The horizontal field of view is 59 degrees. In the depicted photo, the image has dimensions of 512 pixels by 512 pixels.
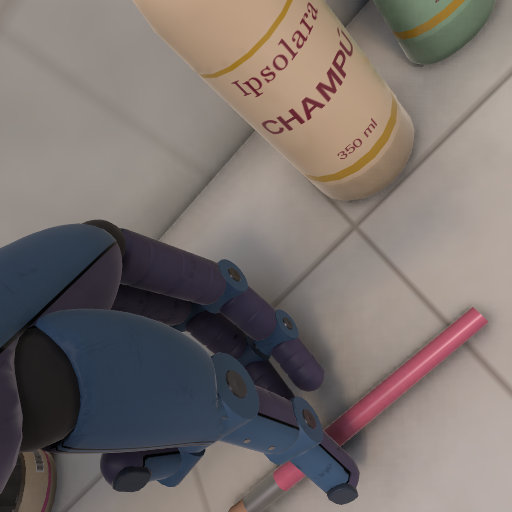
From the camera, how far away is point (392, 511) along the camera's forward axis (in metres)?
0.172

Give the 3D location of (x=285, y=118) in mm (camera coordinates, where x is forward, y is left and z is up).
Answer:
(187, -12, 57)

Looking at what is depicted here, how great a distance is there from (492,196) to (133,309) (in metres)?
0.156

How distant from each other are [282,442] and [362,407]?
0.058 metres

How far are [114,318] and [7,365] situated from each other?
0.023 m

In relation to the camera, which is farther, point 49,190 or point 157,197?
point 157,197

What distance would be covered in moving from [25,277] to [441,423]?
0.510ft

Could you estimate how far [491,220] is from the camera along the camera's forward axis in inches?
7.49

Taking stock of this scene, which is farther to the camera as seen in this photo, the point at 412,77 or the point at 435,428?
the point at 412,77

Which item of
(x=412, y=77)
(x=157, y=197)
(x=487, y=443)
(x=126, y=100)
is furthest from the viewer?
(x=157, y=197)

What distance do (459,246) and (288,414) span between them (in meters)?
0.108

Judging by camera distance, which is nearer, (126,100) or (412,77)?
(412,77)

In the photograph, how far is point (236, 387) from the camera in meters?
0.124

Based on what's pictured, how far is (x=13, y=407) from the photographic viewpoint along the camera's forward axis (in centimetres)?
7.2

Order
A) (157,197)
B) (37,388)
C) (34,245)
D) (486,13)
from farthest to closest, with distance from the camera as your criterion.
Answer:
(157,197)
(486,13)
(34,245)
(37,388)

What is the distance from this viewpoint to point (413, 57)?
24.1cm

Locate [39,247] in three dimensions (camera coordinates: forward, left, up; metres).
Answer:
(0.103, 0.049, 0.002)

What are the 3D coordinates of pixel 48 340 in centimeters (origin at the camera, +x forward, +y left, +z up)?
(8.3, 3.8, -1.6)

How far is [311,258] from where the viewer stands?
0.246 m

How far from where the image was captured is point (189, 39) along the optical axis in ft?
0.520

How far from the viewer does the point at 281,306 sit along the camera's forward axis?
0.808 ft

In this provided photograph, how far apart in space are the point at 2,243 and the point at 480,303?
11.53 inches

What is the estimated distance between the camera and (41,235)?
0.361ft
